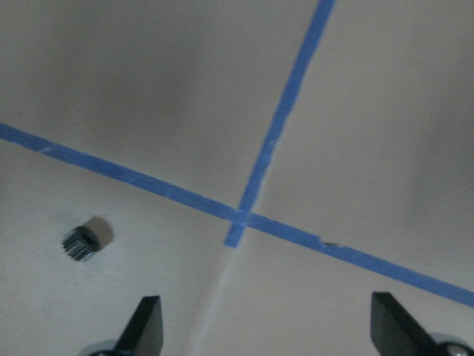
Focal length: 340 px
- What gripper opening do I need for the tiny black toothed bearing gear?
- 0.9 inches.
